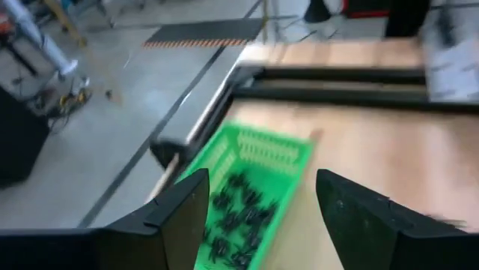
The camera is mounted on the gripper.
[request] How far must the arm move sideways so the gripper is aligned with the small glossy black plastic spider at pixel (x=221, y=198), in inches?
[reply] left: 1.3
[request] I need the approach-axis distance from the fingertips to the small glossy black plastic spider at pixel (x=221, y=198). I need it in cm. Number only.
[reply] 14.9
